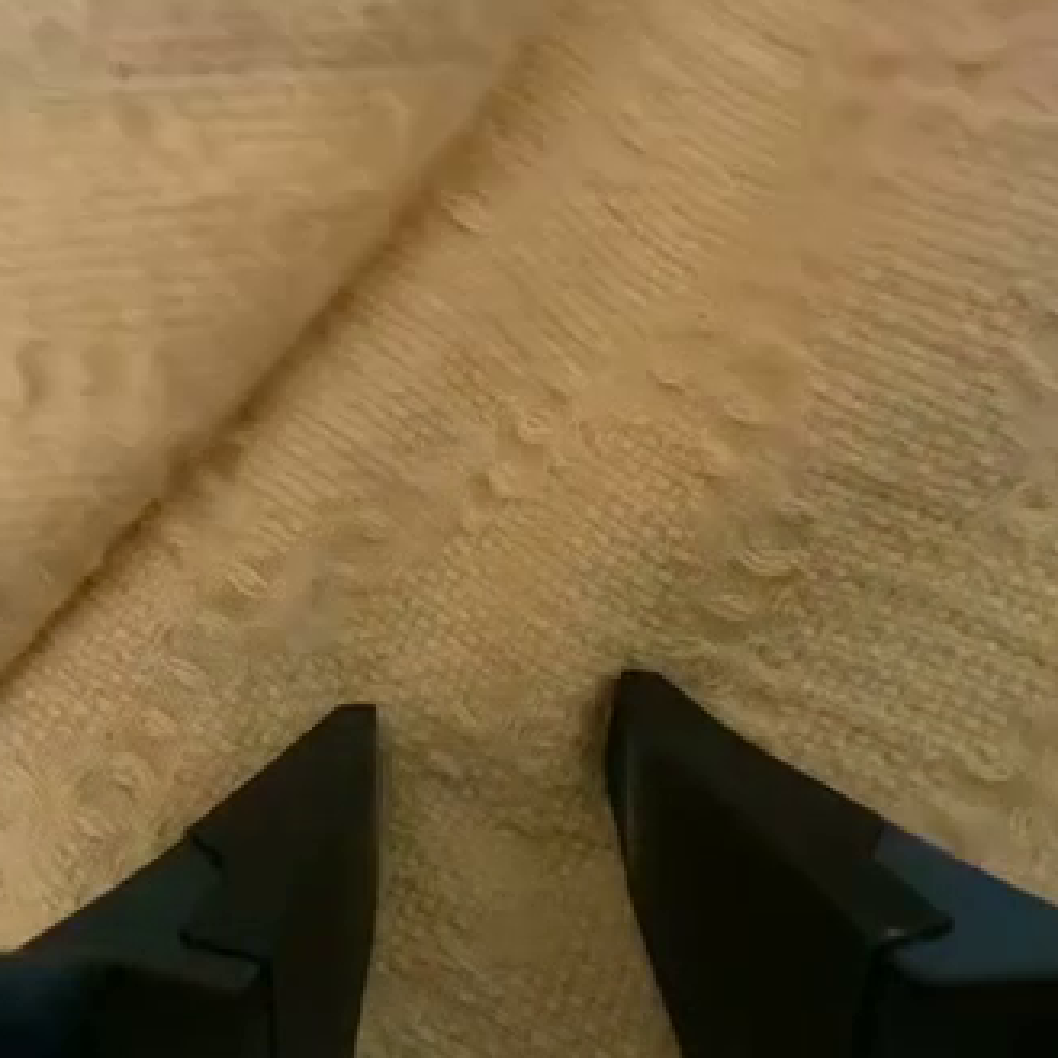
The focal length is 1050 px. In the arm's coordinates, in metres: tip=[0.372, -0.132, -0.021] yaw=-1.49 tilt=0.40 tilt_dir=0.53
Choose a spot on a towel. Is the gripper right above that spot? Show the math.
Towel: at (493, 741)
Going straight down, the gripper lands at: (494, 754)
Gap right in the image ≈ 0.001 m
Gap up in the image ≈ 0.002 m
Image right, in the arm's axes = (cos(yaw), sin(yaw)) = (cos(-1.49), sin(-1.49)) = (0.081, -0.997)
Image up, in the arm's axes = (-sin(yaw), cos(yaw)) = (0.997, 0.081)
Move = gap right × image right + gap up × image up = 0.001 × (0.081, -0.997) + 0.002 × (0.997, 0.081) = (0.002, -0.001) m
Target = tip + move = (0.372, -0.132) + (0.002, -0.001) = (0.374, -0.133) m
Length of the move = √(0.002² + (-0.001)²) = 0.002 m
Lined up (within 0.02 m)? 0.002 < 0.02, so yes
